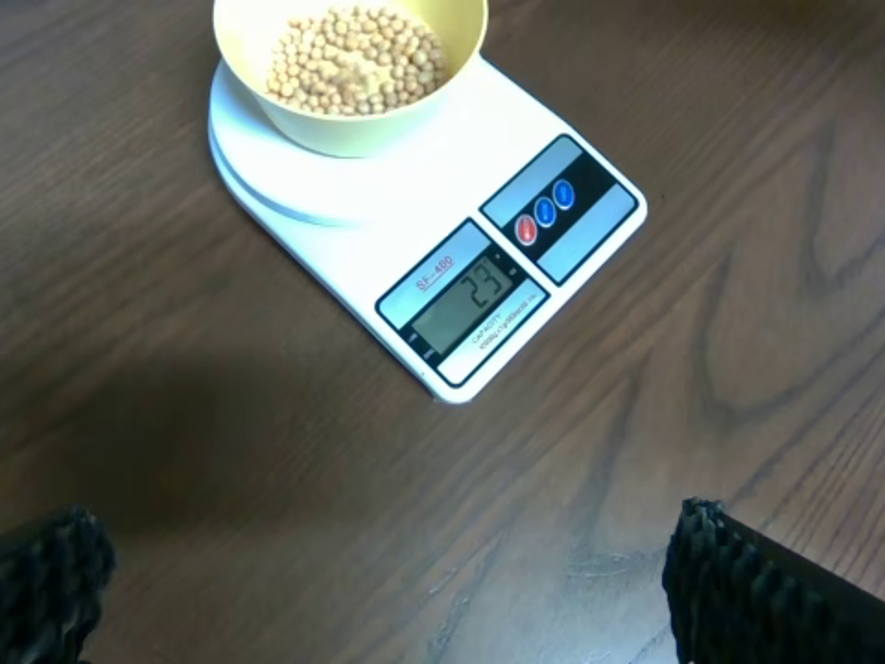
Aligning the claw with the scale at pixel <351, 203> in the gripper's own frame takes 0.02 m to the left and 0.00 m up.
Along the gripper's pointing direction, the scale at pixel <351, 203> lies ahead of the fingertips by 0.21 m.
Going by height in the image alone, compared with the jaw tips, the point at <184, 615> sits lower.
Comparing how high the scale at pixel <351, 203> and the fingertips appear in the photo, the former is higher.
